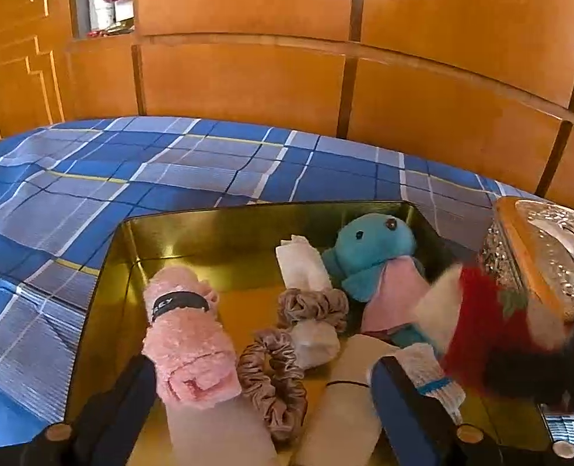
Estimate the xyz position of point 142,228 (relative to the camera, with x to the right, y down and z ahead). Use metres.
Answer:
(-0.129, -0.006, 0.301)

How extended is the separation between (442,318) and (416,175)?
0.403m

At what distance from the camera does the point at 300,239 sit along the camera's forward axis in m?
0.305

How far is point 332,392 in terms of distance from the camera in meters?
0.210

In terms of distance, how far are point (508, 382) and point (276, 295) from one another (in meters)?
0.214

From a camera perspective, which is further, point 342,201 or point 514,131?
point 514,131

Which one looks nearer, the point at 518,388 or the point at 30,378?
the point at 518,388

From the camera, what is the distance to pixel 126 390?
0.281ft

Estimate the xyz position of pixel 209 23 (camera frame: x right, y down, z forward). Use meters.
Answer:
(-0.123, -0.355, 0.517)

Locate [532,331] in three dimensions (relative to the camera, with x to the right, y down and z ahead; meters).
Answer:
(0.095, 0.035, 0.110)

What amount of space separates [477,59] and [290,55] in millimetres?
297

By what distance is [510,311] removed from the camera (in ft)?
0.376

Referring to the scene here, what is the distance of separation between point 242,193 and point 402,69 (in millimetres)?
322

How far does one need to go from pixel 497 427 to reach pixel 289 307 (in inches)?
7.12

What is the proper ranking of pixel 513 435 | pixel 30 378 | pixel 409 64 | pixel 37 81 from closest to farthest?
1. pixel 513 435
2. pixel 30 378
3. pixel 409 64
4. pixel 37 81

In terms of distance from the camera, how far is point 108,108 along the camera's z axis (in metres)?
0.657

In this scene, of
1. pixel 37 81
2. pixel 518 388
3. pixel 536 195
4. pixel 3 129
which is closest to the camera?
pixel 518 388

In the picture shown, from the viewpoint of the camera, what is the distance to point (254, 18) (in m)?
0.499

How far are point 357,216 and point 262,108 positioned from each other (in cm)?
34.5

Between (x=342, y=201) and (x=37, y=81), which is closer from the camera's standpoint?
(x=342, y=201)

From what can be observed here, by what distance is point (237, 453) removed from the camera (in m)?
0.167

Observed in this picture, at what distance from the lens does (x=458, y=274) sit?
0.134 m

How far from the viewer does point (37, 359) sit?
0.727 ft
